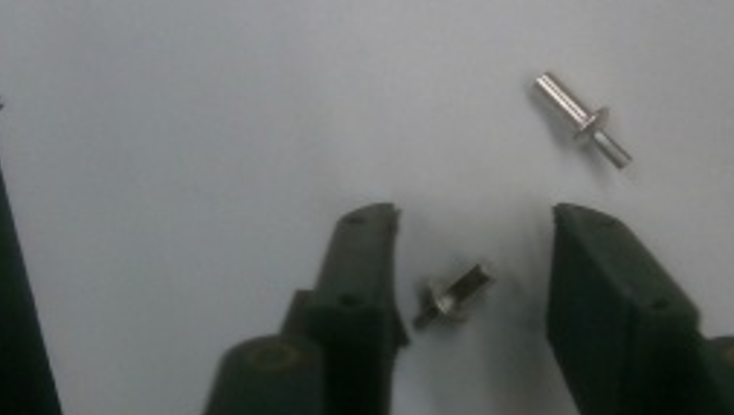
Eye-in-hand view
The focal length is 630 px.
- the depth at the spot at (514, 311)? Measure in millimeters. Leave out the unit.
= 111
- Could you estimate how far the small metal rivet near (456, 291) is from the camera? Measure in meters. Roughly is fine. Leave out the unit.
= 0.11
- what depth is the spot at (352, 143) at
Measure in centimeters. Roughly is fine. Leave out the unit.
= 11
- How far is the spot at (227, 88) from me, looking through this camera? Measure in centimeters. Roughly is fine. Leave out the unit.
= 12
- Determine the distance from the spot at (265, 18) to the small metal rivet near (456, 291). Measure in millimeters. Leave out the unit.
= 60
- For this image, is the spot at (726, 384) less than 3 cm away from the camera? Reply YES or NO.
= NO.
